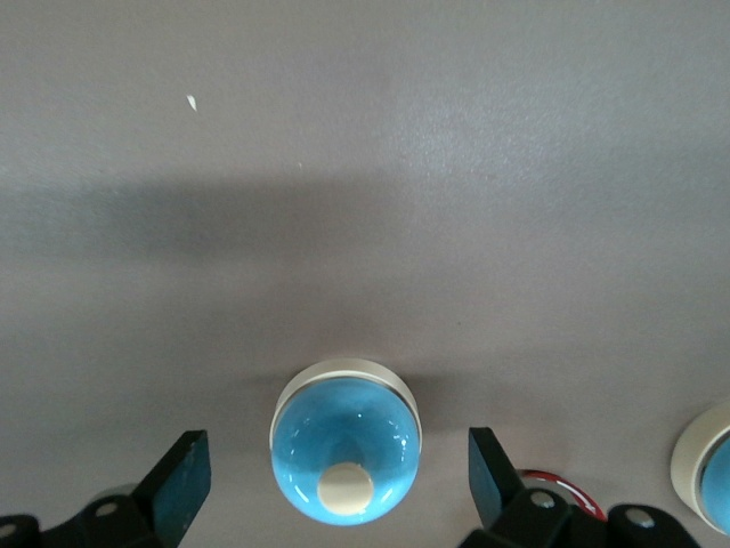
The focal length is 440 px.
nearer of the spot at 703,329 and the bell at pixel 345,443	The bell at pixel 345,443.
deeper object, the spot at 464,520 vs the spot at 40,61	The spot at 464,520.
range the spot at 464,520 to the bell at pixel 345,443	3.6 inches.
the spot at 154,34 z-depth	6.3 inches.
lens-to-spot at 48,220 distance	6.7 inches.
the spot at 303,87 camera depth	6.5 inches.
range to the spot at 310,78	6.5 inches.
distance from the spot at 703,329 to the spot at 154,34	9.9 inches.
